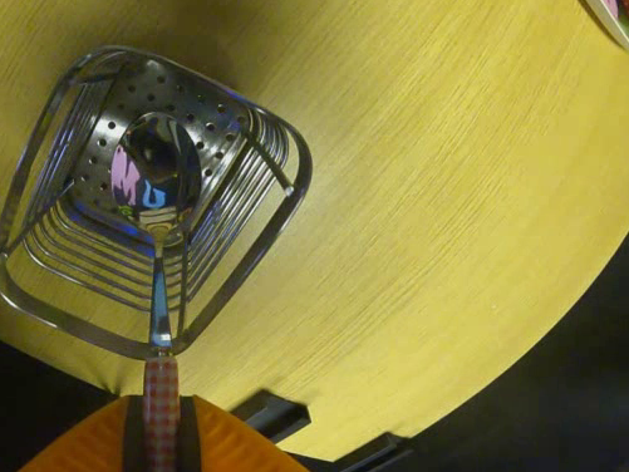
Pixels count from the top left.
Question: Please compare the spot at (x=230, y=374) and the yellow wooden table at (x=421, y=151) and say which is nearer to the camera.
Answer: The yellow wooden table at (x=421, y=151) is the nearer one.

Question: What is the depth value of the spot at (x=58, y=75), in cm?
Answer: 15.7cm from the camera.

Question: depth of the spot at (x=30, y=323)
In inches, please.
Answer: Roughly 8.3in from the viewpoint.

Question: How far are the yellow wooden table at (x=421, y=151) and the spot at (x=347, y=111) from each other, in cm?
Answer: roughly 5.3cm

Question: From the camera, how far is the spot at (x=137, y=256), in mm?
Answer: About 207mm from the camera.

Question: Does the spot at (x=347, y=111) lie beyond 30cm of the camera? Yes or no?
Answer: no

